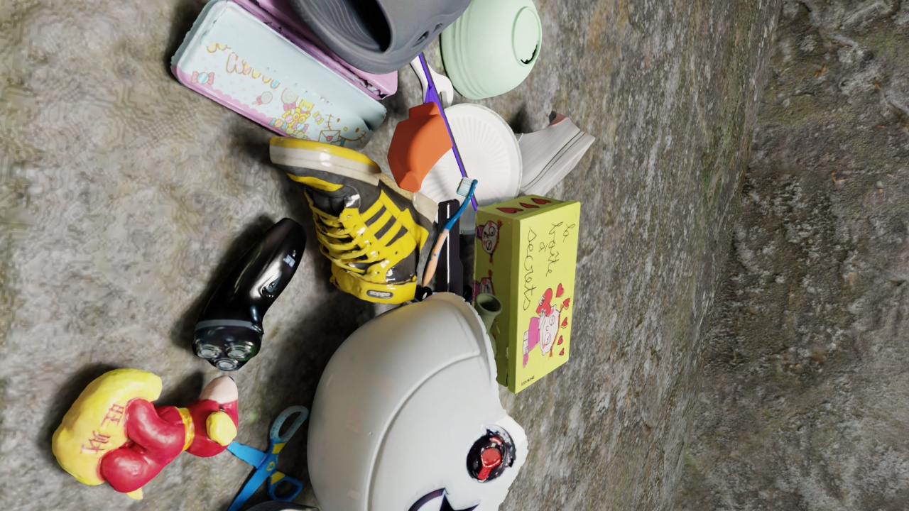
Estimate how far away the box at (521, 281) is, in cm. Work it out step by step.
Opposite edges: (529, 196), (514, 392)
Physical size parallel to the image plane ≈ 24.4 cm
Size in the image = √((529 − 514)² + (392 − 196)²) = 197 px
Focal length ≈ 650 px
Distance = focal length × physical size ÷ size in the image = 650 × 24.4 ÷ 197 = 80.5 cm
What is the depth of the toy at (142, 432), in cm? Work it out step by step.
Opposite edges: (53, 434), (236, 433)
Physical size parallel to the image plane ≈ 14.1 cm
Size in the image = √((236 − 53)² + (434 − 433)²) = 183 px
Distance = focal length × physical size ÷ size in the image = 650 × 14.1 ÷ 183 = 50.1 cm
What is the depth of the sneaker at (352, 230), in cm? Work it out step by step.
Opposite edges: (272, 137), (412, 299)
Physical size parallel to the image plane ≈ 20.2 cm
Size in the image = √((412 − 272)² + (299 − 137)²) = 214 px
Distance = focal length × physical size ÷ size in the image = 650 × 20.2 ÷ 214 = 61.4 cm
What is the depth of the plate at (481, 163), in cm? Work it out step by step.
Opposite edges: (499, 115), (461, 232)
Physical size parallel to the image plane ≈ 14.9 cm
Size in the image = √((499 − 461)² + (232 − 115)²) = 123 px
Distance = focal length × physical size ÷ size in the image = 650 × 14.9 ÷ 123 = 78.7 cm
